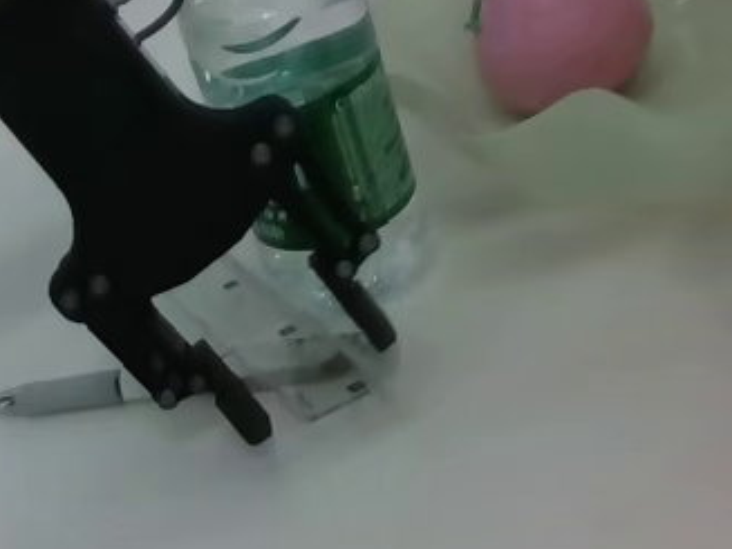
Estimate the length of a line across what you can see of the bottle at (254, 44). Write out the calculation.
True span ≈ 5.7 cm
Opposite edges: (194, 64), (366, 9)
Span in the image = √((366 − 194)² + (64 − 9)²) = 181 px
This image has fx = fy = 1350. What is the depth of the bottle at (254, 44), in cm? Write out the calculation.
Distance = focal length × true span ÷ span in the image = 1350 × 5.7 ÷ 181 = 42.5 cm
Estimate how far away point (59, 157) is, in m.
0.355
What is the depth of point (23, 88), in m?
0.347
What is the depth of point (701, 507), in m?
0.351
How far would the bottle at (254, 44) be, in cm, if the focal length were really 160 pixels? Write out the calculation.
Distance = focal length × true span ÷ span in the image = 160 × 5.7 ÷ 181 = 5.0 cm
